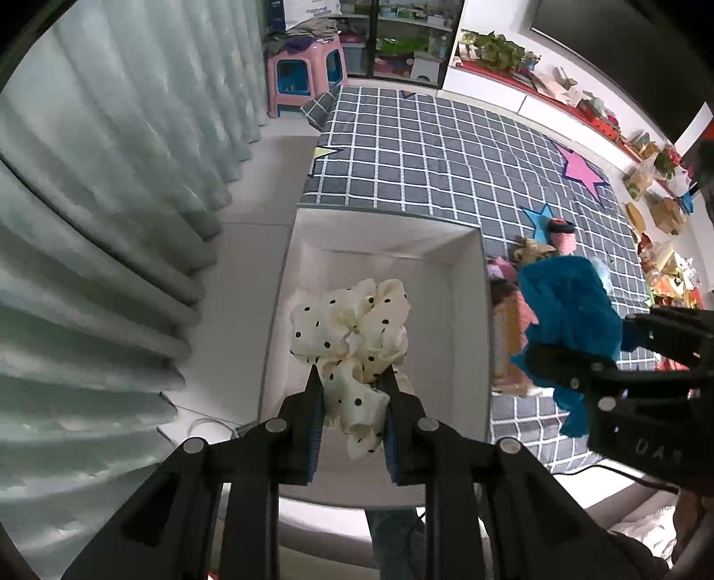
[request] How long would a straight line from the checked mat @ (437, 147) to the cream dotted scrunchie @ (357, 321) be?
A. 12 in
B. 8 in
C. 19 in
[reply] C. 19 in
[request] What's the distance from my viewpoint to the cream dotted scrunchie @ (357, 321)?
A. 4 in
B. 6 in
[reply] A. 4 in
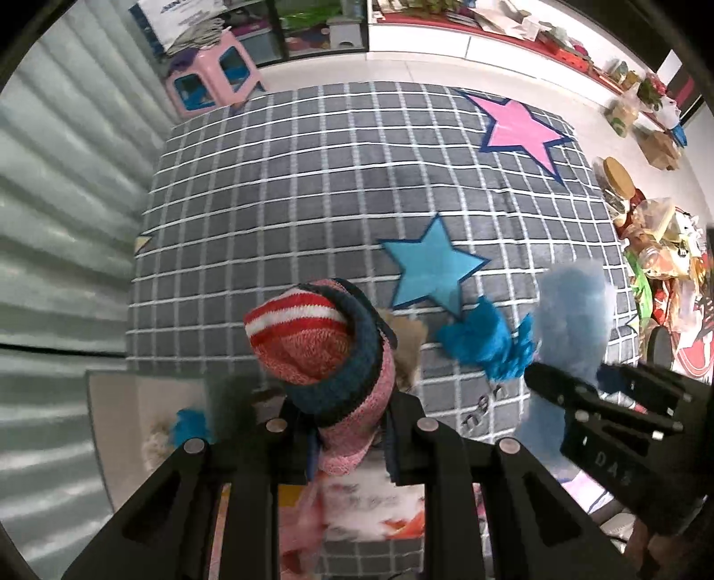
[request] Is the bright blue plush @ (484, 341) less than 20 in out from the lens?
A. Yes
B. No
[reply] A. Yes
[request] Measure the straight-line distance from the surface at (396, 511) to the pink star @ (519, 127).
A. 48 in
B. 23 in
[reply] B. 23 in
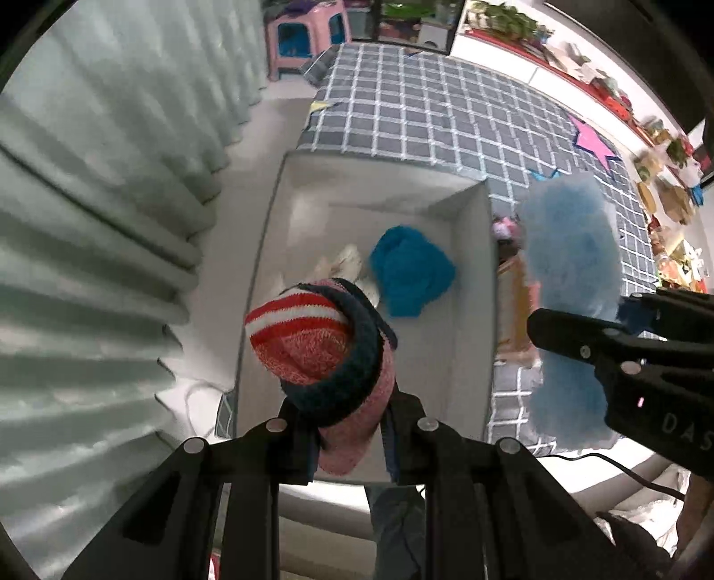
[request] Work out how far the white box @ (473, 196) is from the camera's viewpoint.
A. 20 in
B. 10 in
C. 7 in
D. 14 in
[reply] B. 10 in
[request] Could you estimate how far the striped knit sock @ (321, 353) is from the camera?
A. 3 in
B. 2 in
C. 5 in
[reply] A. 3 in
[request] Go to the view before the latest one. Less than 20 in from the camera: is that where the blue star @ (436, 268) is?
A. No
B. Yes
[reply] B. Yes
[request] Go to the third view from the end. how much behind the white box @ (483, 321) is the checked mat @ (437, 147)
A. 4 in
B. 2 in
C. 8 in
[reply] C. 8 in
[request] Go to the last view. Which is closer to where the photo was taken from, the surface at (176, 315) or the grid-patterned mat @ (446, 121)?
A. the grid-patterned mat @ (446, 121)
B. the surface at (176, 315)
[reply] A. the grid-patterned mat @ (446, 121)
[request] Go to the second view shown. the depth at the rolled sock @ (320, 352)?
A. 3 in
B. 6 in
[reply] A. 3 in
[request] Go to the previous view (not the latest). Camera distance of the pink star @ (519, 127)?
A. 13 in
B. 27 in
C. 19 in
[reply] A. 13 in
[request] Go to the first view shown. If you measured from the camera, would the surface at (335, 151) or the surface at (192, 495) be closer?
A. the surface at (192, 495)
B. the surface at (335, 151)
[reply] A. the surface at (192, 495)
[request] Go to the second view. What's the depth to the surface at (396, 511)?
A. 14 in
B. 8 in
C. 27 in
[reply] B. 8 in
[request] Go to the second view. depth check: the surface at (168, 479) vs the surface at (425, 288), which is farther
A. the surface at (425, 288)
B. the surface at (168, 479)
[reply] A. the surface at (425, 288)
